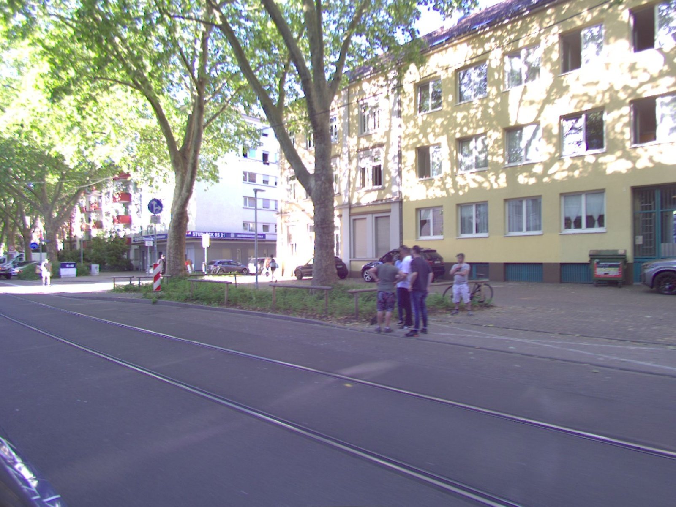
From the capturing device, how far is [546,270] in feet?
61.9

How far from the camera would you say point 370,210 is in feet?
87.2

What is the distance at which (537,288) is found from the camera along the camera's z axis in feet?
56.2

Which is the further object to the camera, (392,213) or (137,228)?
(137,228)

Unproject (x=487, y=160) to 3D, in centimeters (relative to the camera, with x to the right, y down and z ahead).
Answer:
(752, -453, 2084)

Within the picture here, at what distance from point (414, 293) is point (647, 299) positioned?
878 centimetres

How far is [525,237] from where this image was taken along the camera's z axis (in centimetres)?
1951

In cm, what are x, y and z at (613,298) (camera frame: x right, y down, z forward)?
(853, 137, 1277)

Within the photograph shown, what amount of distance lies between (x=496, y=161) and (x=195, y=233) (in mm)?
30569

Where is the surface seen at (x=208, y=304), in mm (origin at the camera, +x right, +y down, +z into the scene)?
(-4358, 1689, 14412)

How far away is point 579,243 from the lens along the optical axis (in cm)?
1791

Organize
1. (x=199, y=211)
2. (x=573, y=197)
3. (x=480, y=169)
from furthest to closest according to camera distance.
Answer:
(x=199, y=211) > (x=480, y=169) > (x=573, y=197)

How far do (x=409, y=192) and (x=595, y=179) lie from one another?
953 cm

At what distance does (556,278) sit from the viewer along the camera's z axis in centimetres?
1855

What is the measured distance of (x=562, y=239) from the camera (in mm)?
18357

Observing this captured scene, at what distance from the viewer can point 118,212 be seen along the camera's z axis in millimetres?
59508

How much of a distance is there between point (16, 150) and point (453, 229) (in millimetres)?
34863

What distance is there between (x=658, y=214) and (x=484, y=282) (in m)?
14.7

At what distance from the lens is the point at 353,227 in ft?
91.0

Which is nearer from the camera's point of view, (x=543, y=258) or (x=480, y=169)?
(x=543, y=258)

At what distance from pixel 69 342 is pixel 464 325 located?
26.6ft

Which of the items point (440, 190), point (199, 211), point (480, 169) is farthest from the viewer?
point (199, 211)
